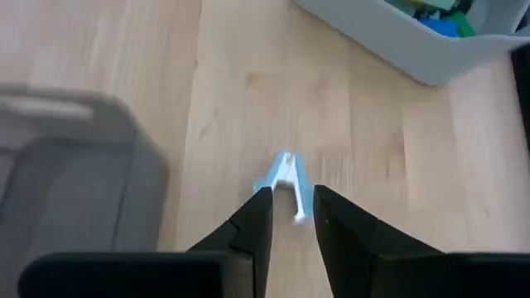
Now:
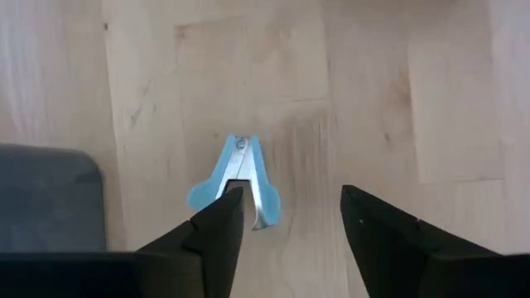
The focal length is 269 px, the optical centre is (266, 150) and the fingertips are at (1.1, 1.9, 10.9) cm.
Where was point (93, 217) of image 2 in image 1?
[158, 200]
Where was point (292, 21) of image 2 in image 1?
[329, 85]
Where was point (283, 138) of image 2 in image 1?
[315, 162]
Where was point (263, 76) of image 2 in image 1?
[305, 117]
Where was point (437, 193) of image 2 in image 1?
[422, 217]
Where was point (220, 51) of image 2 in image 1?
[277, 96]
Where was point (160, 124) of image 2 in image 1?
[223, 138]
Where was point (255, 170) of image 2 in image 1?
[298, 178]
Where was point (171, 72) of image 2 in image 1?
[238, 103]
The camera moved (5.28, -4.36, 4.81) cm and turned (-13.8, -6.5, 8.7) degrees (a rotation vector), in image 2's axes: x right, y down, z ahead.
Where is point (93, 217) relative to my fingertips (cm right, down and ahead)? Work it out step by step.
Same point in image 1: (158, 200)
Lens distortion: small
Without the rotation = (158, 200) rotated by (13.8, 6.5, -8.7) degrees = (197, 147)
Disparity in x = 197 − 93 = 104 px
Pixels from centre = 197 − 266 = -69 px
Depth = (focal length × move right − pixels from centre × move ahead) / disparity = (269 × 5.28 − (-69) × 4.81) / 104 = (1420.32 − (-331.89)) / 104 = 1752.21 / 104 = 16.8 cm
Right of the camera ≈ -11.0 cm
Down from the camera ≈ 4.2 cm
Offset = (right, down, depth) − fingertips = (-11.0, 4.2, 16.8) − (1.1, 1.9, 10.9) = (-12.1, 2.3, 5.9) cm
Between the fingers? no
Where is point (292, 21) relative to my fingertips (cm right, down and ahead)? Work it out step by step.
Same point in image 1: (329, 85)
Lens distortion: small
Without the rotation = (329, 85) rotated by (13.8, 6.5, -8.7) degrees = (353, -6)
Disparity in x = 353 − 292 = 61 px
Pixels from centre = 353 − 266 = 87 px
Depth = (focal length × move right − pixels from centre × move ahead) / disparity = (269 × 5.28 − 87 × 4.81) / 61 = (1420.32 − 418.47) / 61 = 1001.85 / 61 = 16.4 cm
Right of the camera = (x − centre x) × depth / focal length = (292 − 266) × 16.4 / 269 = 1.6 cm
Down from the camera = (y − centre y) × depth / focal length = (21 − 150) × 16.4 / 269 = -7.9 cm
Offset = (right, down, depth) − fingertips = (1.6, -7.9, 16.4) − (1.1, 1.9, 10.9) = (0.5, -9.8, 5.5) cm
Between the fingers? no
